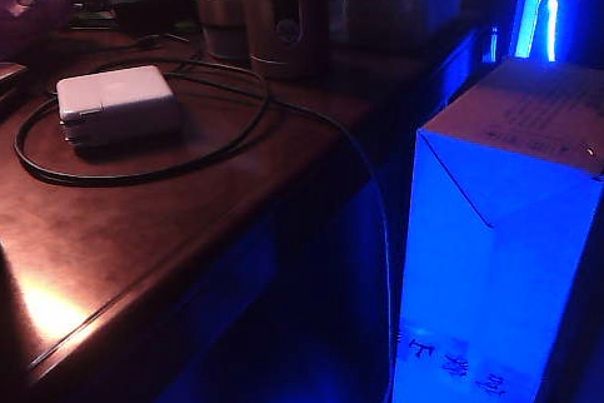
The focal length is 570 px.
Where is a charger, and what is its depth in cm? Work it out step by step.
Location: (116, 104)
Endpoints: (59, 118), (176, 97)
Size in the image = √((176 − 59)² + (118 − 97)²) = 119 px
Physical size ≈ 7.9 cm
Distance from the camera = focal length × physical size / size in the image = 570 × 7.9 / 119 = 37.8 cm
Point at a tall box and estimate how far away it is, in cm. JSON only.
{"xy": [517, 309], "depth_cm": 37.9}
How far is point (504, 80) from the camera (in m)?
0.412
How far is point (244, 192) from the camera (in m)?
0.355
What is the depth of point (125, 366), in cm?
27.0
